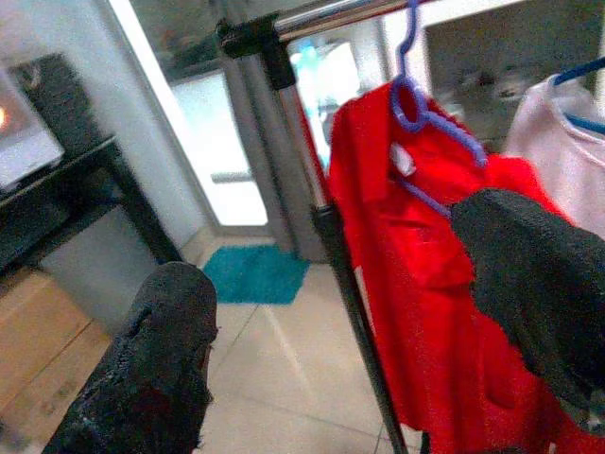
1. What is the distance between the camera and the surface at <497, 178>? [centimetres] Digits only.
28.6
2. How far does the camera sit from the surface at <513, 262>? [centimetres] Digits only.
7.9
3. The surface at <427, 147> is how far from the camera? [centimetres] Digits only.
31.9
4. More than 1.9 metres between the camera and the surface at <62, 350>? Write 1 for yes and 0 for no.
0
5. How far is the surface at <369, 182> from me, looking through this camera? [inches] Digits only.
13.7
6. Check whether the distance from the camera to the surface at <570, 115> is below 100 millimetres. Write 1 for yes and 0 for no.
0
